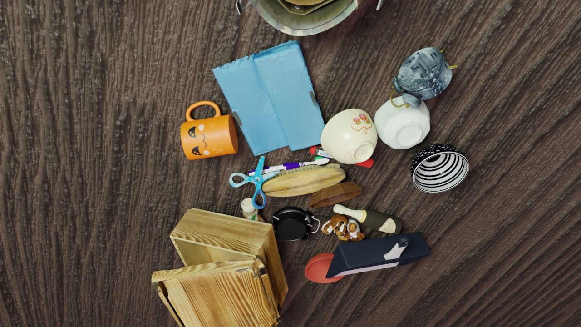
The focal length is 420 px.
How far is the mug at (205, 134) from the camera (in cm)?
83.4
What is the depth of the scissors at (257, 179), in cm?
93.6
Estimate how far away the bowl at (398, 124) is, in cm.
85.4
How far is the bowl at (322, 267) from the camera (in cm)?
117.7
